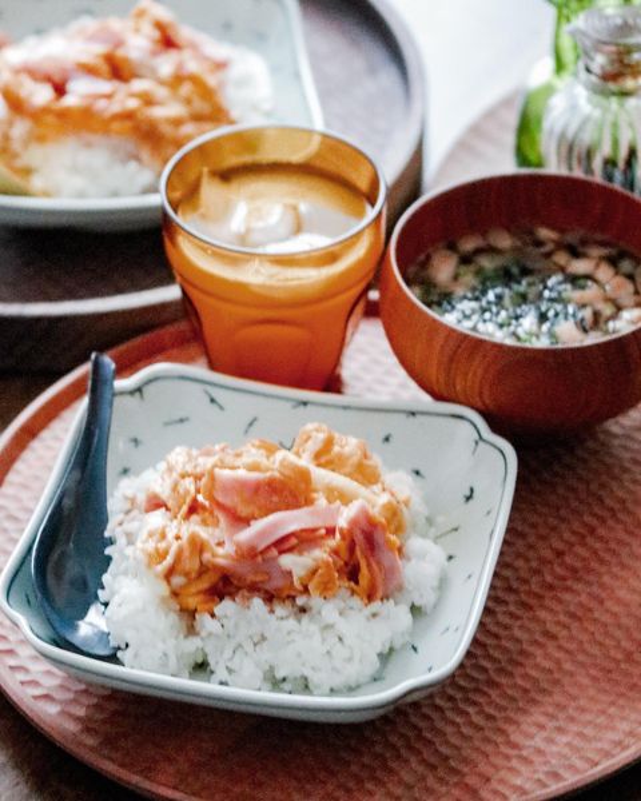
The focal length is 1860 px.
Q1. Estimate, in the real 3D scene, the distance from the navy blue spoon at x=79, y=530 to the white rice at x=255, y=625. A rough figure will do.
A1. ~4 inches

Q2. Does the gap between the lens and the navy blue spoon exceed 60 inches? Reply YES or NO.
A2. NO

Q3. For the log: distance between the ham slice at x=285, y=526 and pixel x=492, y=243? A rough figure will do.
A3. ~9 inches

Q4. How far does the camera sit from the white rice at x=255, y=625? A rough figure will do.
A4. ~28 inches

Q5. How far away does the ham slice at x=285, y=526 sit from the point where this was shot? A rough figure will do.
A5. ~28 inches

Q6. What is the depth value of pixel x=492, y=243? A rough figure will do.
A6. ~35 inches

